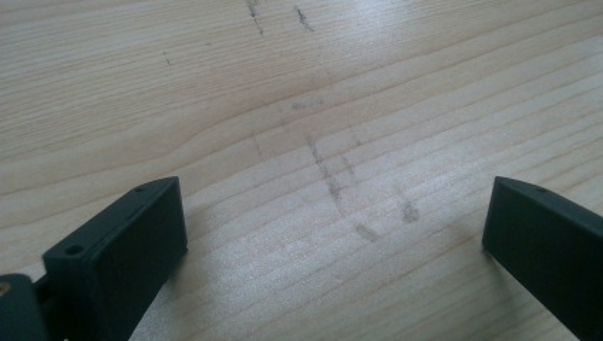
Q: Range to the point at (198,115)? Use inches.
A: ~4.9 inches
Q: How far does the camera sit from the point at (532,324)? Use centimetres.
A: ~9.8 centimetres
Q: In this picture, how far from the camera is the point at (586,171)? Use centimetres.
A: ~12.0 centimetres
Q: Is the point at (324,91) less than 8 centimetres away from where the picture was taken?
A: no
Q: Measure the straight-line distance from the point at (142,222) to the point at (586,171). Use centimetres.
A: ~15.6 centimetres
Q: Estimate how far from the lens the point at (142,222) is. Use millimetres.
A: ~68 millimetres
